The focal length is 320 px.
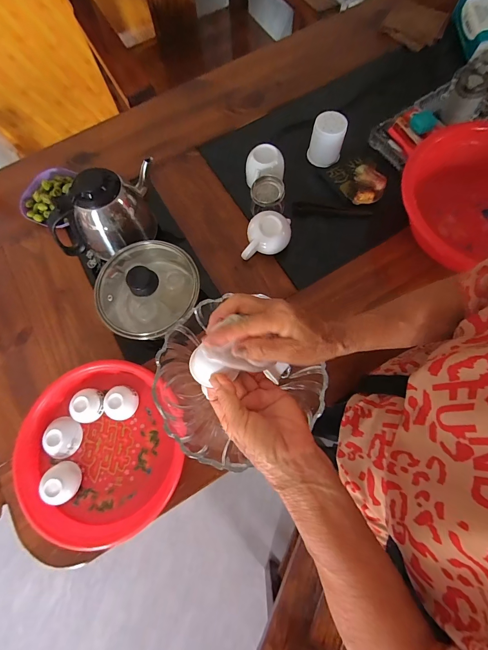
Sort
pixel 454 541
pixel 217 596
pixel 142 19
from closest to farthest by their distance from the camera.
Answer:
pixel 454 541, pixel 217 596, pixel 142 19

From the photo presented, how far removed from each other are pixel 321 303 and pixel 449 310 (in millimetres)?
246

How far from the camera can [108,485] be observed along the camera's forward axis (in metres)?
0.499

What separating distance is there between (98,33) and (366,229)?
95.0 centimetres

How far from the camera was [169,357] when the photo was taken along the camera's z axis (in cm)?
48.6

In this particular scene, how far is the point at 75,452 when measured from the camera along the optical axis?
513 mm

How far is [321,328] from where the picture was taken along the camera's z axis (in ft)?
1.023

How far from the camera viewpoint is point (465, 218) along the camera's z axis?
1.939 ft

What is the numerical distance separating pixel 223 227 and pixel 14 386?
0.467 meters

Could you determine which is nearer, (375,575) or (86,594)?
(375,575)

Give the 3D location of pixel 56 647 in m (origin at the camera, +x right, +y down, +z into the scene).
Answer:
(-0.601, 1.023, 1.075)

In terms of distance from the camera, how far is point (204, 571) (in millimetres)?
1086

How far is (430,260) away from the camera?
583 millimetres

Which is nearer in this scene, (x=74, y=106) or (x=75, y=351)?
(x=75, y=351)

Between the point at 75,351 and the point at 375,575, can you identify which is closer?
the point at 375,575

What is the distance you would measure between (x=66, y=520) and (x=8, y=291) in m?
0.400

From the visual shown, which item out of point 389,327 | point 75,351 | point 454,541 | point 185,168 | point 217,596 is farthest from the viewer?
point 217,596

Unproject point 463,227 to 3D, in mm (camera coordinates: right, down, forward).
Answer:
(415, -188, 590)

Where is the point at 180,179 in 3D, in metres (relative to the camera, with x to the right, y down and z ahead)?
(-0.133, -0.308, 0.639)

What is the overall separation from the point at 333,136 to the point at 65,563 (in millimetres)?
826

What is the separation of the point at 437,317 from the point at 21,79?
164.4 centimetres

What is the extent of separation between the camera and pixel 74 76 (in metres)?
1.191

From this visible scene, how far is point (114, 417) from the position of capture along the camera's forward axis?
51.1 cm
